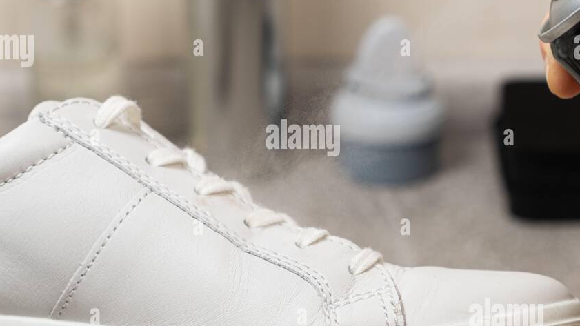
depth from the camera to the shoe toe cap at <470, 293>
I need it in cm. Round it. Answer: The camera is 53 cm from the shoe toe cap at <470, 293>.
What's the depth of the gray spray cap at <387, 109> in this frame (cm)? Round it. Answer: 74 cm or so.
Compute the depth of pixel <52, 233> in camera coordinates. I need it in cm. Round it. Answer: Somewhere near 52 cm.
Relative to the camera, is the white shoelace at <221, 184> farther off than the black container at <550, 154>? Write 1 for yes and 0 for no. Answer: 0
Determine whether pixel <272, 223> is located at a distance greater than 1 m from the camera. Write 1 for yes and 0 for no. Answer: 0
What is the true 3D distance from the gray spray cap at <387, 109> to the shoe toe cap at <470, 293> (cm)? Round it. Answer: approx 23 cm
